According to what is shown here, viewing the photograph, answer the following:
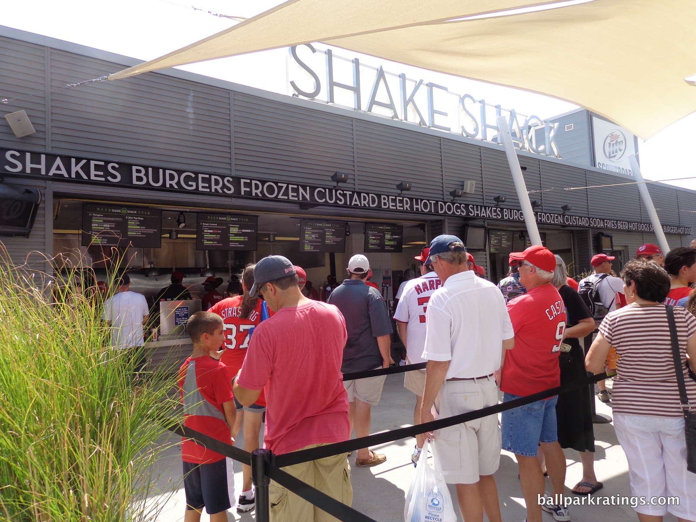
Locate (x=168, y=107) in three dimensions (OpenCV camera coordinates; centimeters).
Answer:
(-245, -210, 604)

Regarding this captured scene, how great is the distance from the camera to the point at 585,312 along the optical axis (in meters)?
3.31

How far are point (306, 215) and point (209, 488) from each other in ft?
18.4

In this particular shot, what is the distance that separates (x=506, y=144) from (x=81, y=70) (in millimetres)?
5865

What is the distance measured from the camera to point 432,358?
97.1 inches

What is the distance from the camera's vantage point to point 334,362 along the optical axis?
2.21m

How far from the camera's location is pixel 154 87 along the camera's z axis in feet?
19.5

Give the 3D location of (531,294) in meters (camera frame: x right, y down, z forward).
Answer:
(1.23, 0.23, 2.95)

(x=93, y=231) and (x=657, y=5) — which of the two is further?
(x=93, y=231)

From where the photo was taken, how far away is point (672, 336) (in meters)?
2.40

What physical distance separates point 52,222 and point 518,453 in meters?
5.31

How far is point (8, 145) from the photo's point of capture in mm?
4852

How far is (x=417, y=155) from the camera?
8742 millimetres

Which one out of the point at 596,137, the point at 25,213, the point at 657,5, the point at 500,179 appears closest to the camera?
the point at 657,5

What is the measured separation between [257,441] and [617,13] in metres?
4.45

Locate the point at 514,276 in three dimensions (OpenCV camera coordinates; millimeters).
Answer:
(1824, 165, 4828)

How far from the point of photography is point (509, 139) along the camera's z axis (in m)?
6.73

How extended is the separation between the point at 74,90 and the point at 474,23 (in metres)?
4.69

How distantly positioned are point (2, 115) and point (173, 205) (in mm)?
2128

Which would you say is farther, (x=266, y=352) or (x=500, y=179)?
(x=500, y=179)

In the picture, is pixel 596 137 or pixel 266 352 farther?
pixel 596 137

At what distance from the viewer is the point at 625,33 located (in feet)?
13.0

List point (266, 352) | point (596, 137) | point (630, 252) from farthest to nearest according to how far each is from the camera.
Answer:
point (596, 137) > point (630, 252) > point (266, 352)
